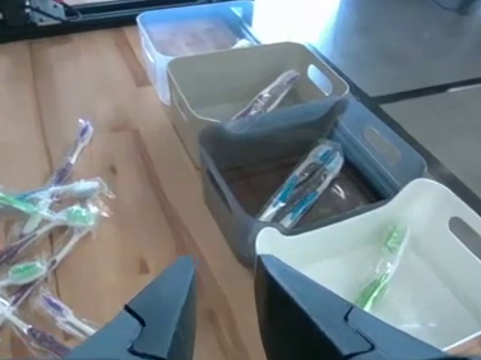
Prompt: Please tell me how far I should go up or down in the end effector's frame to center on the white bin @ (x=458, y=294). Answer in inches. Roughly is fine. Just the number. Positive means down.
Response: 6

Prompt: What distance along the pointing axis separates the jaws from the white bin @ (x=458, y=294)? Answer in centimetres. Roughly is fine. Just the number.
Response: 23

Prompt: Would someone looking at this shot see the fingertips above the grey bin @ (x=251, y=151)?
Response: no

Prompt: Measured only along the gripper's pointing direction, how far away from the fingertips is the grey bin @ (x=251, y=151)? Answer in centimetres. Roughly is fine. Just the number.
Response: 37

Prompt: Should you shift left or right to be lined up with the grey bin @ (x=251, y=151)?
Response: right

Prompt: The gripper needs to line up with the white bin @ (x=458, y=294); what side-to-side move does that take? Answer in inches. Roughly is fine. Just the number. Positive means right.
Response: 9

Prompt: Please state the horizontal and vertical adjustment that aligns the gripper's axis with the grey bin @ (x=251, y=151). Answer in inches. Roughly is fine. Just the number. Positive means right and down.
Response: [2, 2]

